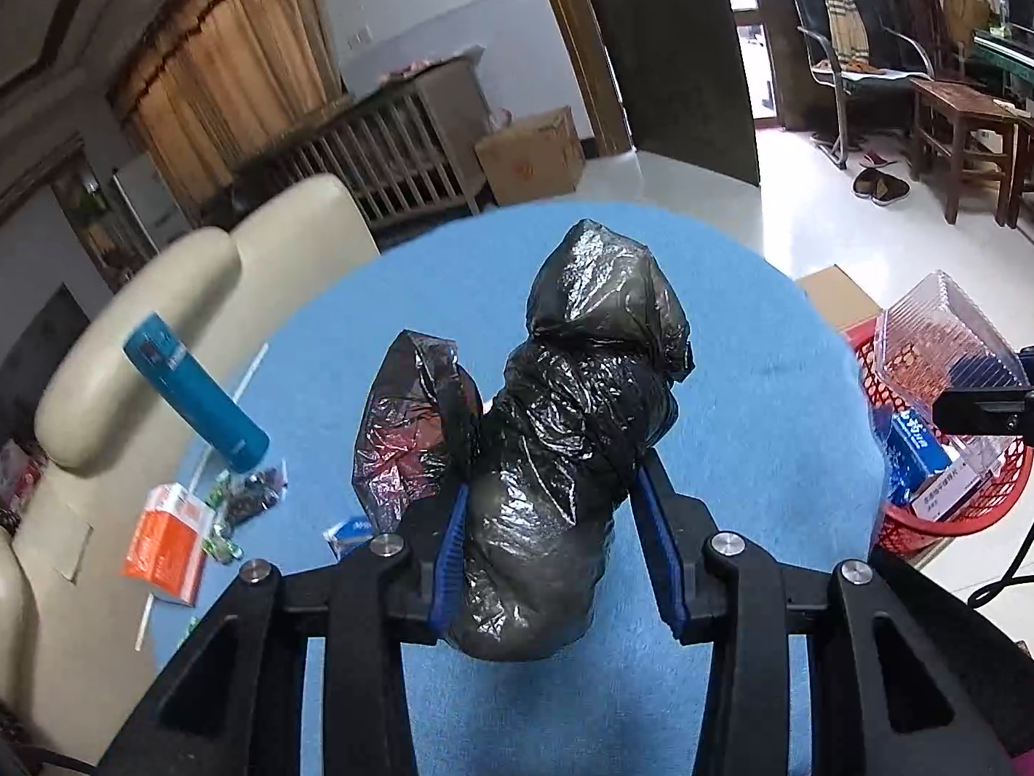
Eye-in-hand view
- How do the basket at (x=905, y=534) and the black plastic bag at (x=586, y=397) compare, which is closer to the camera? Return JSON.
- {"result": "black plastic bag"}
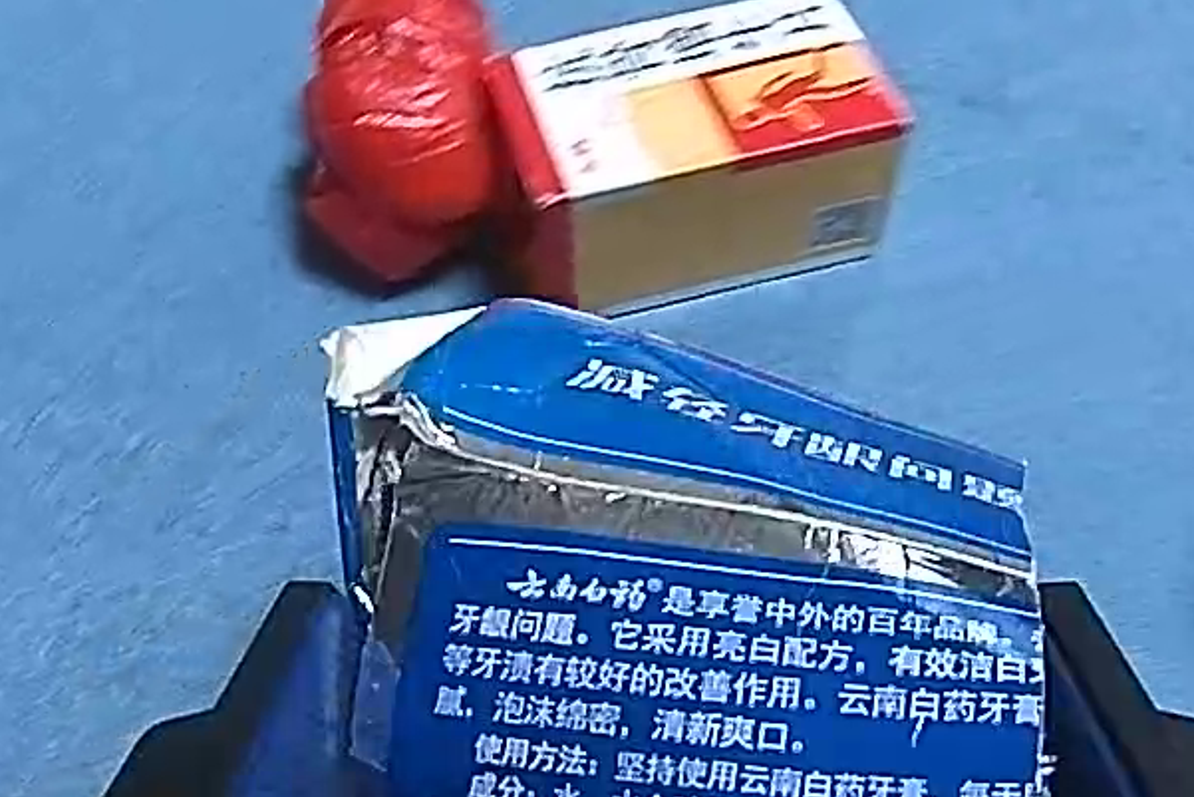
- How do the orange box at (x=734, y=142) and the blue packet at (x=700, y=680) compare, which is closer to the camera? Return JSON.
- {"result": "blue packet"}
